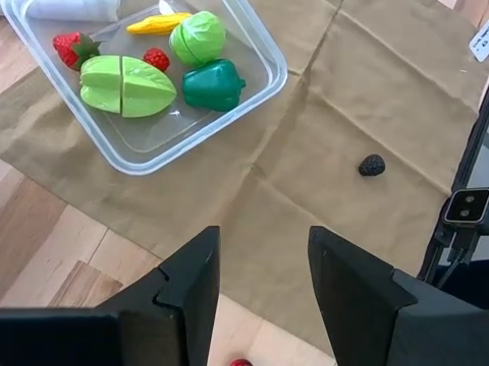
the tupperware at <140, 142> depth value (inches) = 12.0
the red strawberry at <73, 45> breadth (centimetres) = 3.0
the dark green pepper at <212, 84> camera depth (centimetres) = 29.5
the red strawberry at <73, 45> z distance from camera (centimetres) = 27.1
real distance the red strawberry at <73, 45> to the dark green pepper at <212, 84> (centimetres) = 11.8
